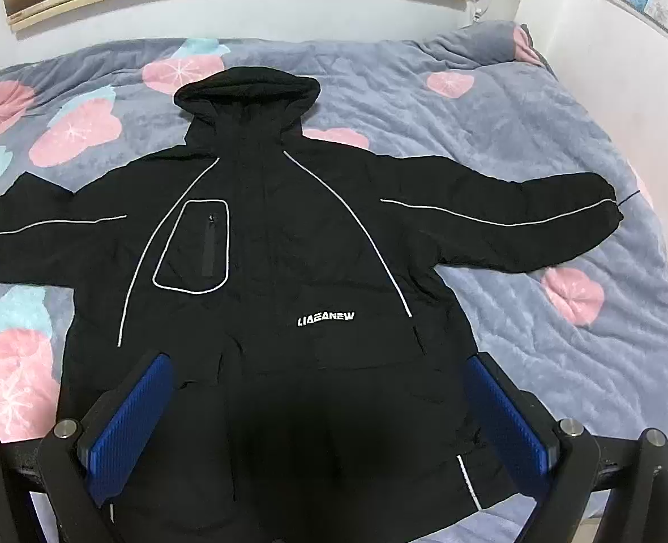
Give me the range from the camera to the spot at (x=591, y=350). Report lengths in cm. Digits only.
45.6
Is it the spot at (x=583, y=124) or the spot at (x=545, y=384) that's farther from the camera?
spot at (x=583, y=124)
Next: the spot at (x=557, y=131) or the black hooded jacket near (x=266, y=261), which is closer to the camera? (Use not visible if it's out of view.)
black hooded jacket near (x=266, y=261)
